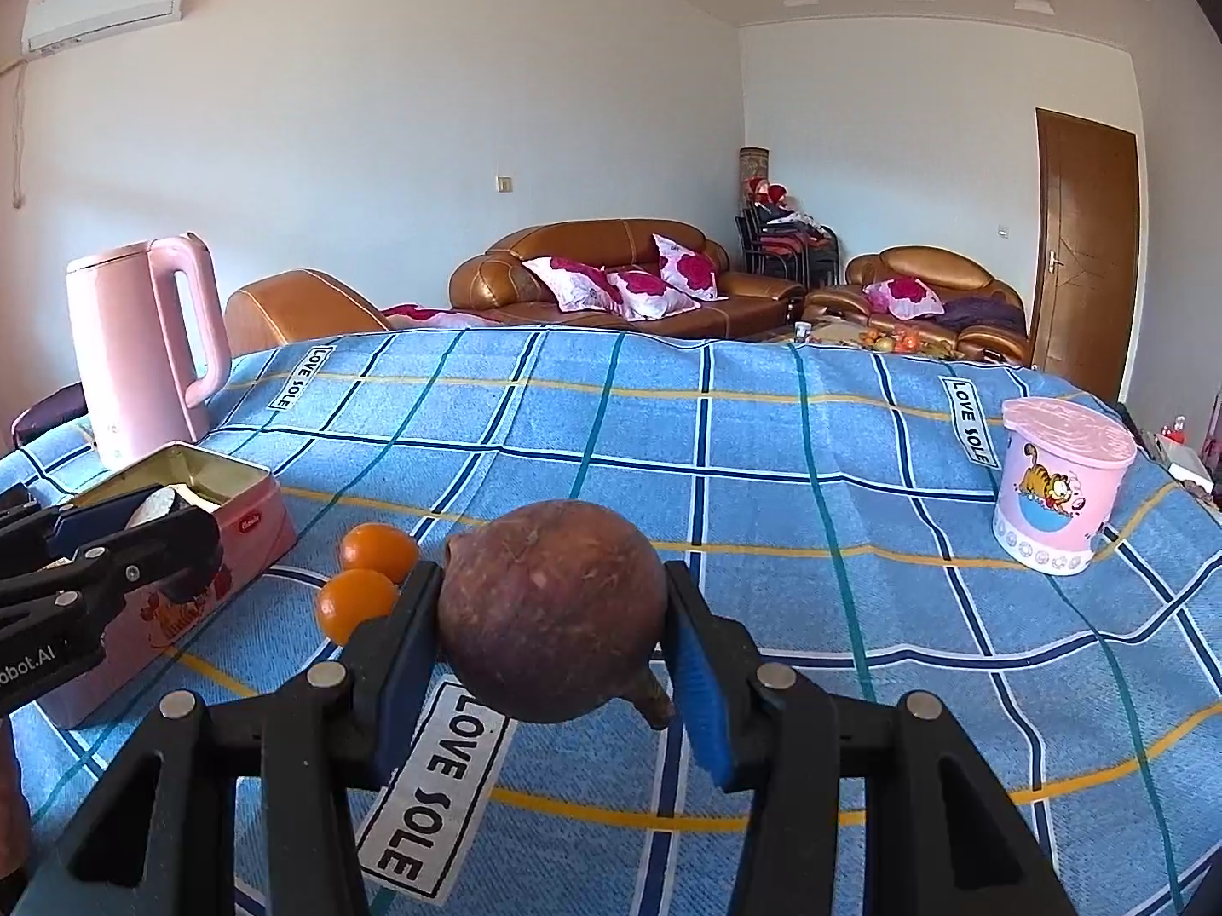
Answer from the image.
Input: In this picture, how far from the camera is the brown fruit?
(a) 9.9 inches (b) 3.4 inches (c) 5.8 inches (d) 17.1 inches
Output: (b)
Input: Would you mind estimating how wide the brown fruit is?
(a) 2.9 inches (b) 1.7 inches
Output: (b)
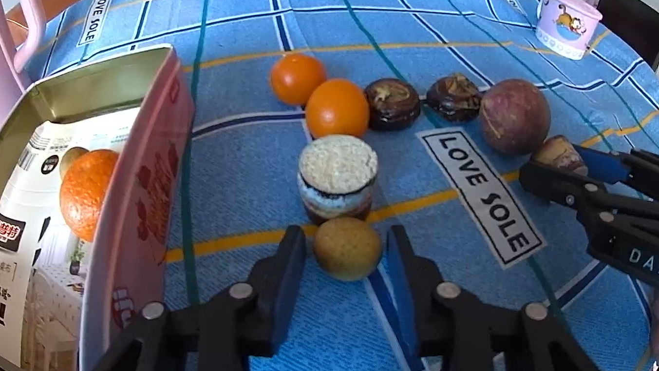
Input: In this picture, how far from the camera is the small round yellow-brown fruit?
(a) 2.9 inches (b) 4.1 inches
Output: (b)
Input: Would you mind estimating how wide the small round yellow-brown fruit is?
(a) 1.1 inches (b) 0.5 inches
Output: (a)
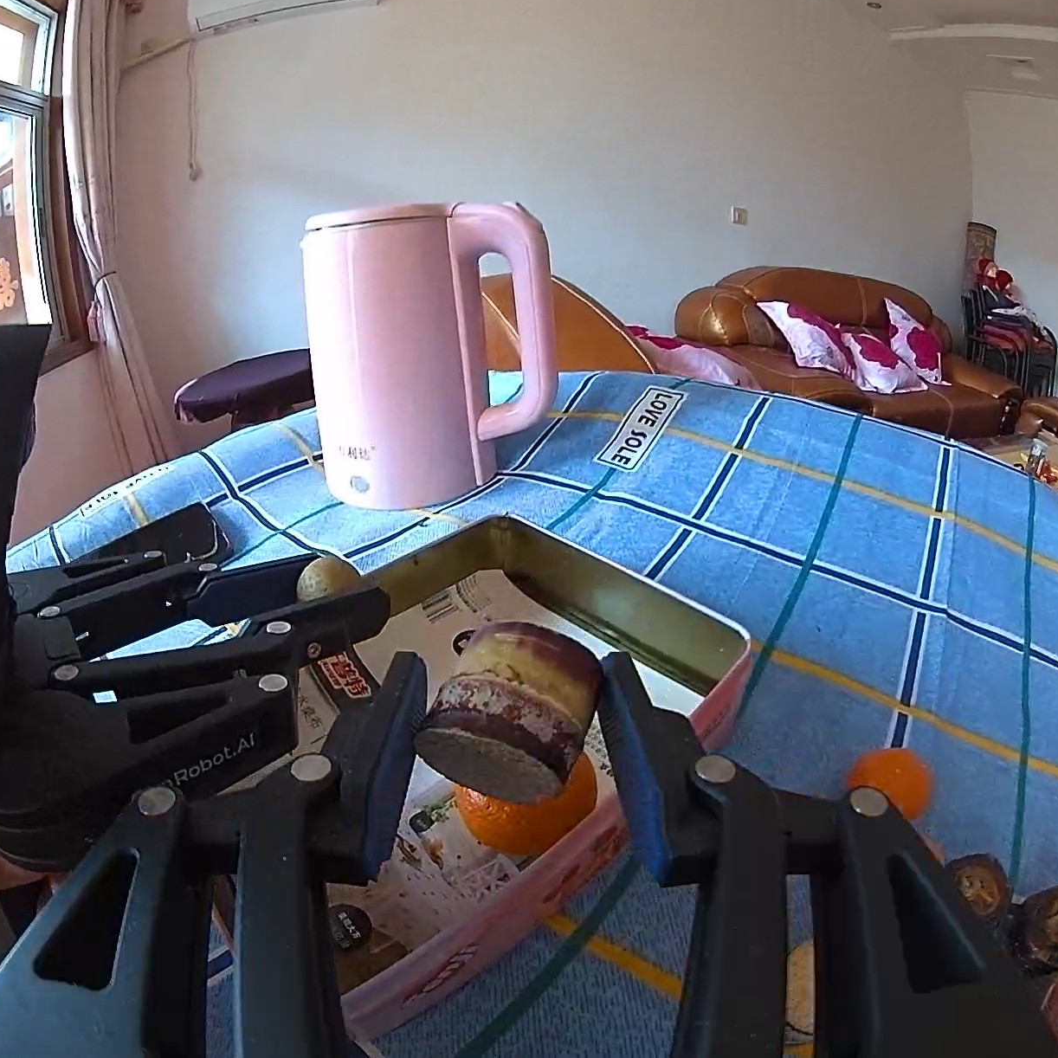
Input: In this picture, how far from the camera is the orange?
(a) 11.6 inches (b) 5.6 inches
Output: (b)
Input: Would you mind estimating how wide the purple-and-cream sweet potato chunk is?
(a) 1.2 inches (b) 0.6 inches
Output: (a)
